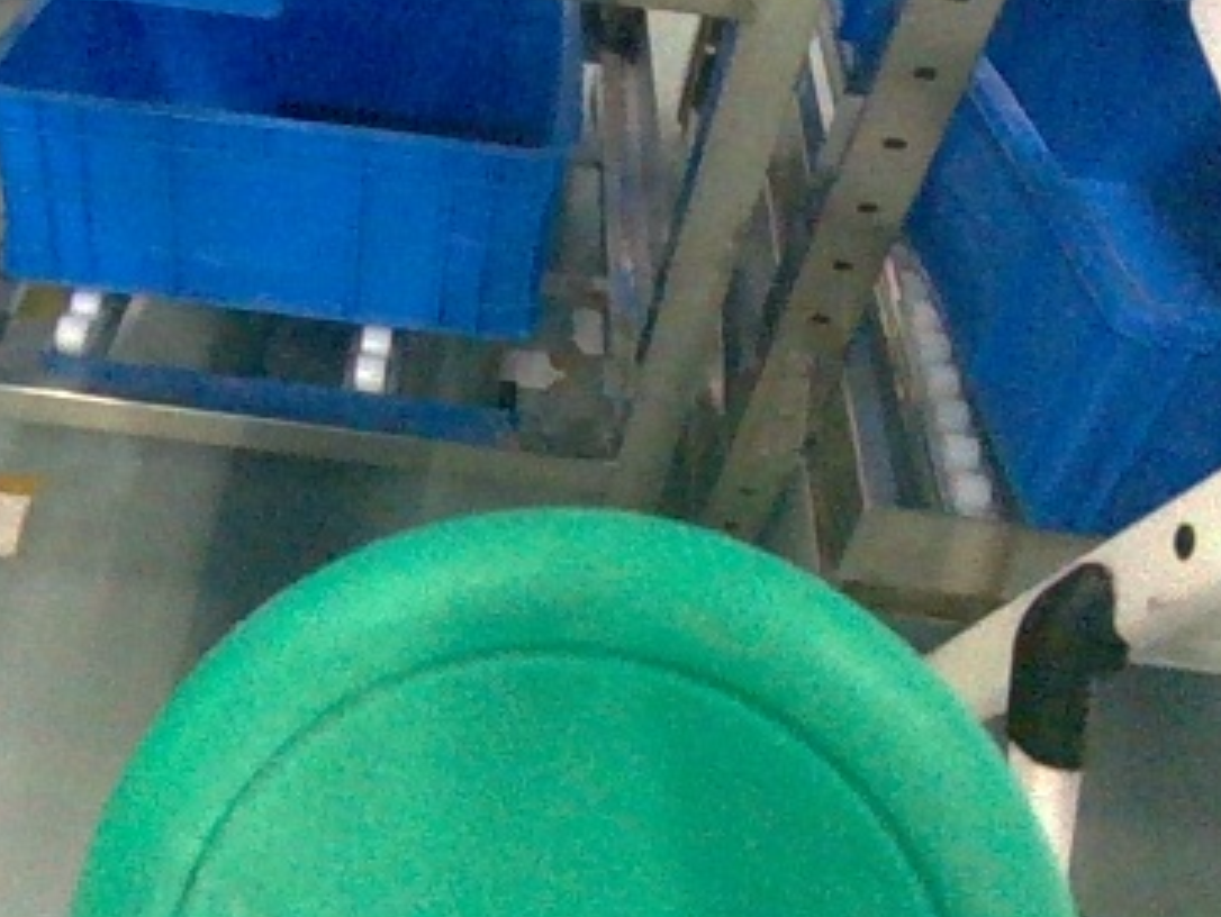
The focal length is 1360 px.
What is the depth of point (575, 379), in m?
1.352
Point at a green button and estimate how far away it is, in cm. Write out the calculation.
Location: (581, 888)
Edge pixels: (92, 847), (1047, 847)
Size in the image = 1047 − 92 = 955 px
True size ≈ 4.6 cm
Depth = focal length × true size / size in the image = 1360 × 4.6 / 955 = 6.6 cm
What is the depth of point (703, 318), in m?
0.864
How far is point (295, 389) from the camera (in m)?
1.006
